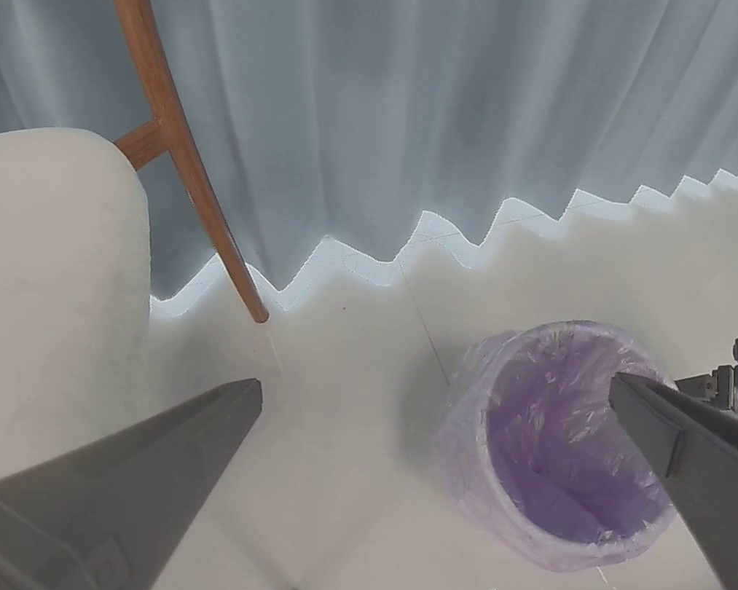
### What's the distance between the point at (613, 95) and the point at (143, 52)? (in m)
0.663 m.

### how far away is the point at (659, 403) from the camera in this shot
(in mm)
67 mm.

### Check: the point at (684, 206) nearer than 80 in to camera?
Yes.

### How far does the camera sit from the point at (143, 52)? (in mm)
246 mm.

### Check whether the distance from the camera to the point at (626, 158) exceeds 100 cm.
No.

